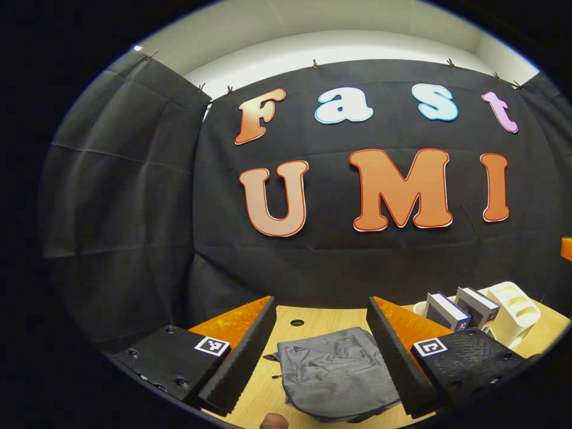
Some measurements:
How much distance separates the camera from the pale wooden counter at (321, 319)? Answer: The pale wooden counter at (321, 319) sits about 26.1 inches away.
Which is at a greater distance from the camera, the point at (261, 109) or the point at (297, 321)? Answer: The point at (261, 109) is further.
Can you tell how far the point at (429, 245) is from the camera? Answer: It's 21.5 inches away.
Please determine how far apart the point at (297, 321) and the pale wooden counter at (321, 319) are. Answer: About 3.9 inches, straight-line.
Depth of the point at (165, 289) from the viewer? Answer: That's 28.1 inches.
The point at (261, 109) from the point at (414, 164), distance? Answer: Around 31.1 inches.
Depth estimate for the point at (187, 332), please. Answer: 2.8 inches.
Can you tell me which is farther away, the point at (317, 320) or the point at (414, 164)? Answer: The point at (317, 320) is farther.
